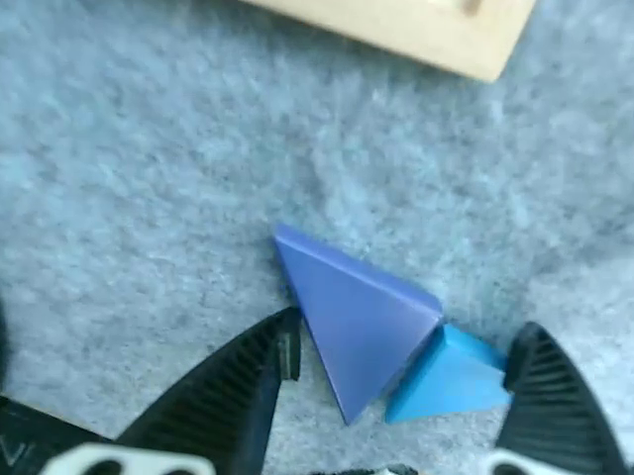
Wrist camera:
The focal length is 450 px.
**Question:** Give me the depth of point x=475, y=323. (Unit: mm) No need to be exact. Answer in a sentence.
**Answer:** From the viewpoint of this photo, point x=475, y=323 is 119 mm away.

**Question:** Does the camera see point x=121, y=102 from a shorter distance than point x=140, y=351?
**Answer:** yep

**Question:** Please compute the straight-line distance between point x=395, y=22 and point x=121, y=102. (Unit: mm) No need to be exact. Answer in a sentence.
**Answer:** Going straight from point x=395, y=22 to point x=121, y=102 covers 57 mm.

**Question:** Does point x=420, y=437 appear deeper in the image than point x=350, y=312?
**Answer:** yep

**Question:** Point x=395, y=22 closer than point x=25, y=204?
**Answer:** yep

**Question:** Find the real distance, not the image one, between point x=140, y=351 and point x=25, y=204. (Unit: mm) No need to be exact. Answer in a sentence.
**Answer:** Point x=25, y=204 lies at a distance from point x=140, y=351 of about 47 mm.

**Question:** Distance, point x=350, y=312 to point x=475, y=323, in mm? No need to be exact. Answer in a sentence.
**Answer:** Measured in 3D, the distance from point x=350, y=312 to point x=475, y=323 is 37 mm.

